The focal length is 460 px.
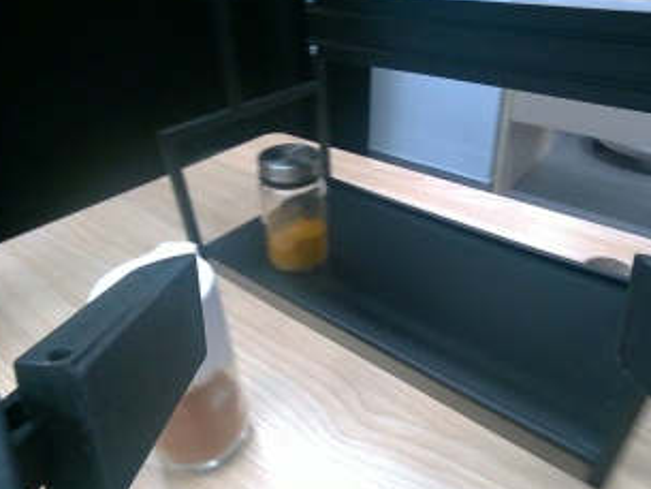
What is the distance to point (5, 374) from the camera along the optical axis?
402mm

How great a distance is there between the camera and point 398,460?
304 mm

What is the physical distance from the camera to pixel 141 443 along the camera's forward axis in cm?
7.5

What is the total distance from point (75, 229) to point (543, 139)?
1922 millimetres

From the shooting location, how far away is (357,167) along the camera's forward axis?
0.700 meters

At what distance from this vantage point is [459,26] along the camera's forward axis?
15.37 inches

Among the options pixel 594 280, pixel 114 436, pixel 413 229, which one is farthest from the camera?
pixel 413 229

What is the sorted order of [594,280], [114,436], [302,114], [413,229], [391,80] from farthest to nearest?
[391,80], [302,114], [413,229], [594,280], [114,436]

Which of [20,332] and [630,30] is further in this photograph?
[20,332]

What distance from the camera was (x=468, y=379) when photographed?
1.099 ft

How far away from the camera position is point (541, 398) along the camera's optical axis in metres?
0.314

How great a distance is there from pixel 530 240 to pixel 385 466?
1.035ft

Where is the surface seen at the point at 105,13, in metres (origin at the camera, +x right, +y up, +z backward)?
(-0.522, 0.551, -1.150)

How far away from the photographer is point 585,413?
0.988ft

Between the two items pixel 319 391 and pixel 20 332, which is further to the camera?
pixel 20 332

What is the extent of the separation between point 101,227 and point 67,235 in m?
0.038

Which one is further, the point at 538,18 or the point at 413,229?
the point at 413,229

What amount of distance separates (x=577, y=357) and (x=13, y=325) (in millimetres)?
497

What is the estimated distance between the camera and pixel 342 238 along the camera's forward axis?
0.516 metres

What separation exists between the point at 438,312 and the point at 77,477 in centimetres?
36.3

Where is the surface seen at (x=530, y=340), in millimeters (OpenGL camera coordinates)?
(166, -78, -362)

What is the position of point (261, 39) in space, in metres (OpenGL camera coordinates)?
(-0.190, 0.615, -1.410)

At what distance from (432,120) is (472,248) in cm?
138.4
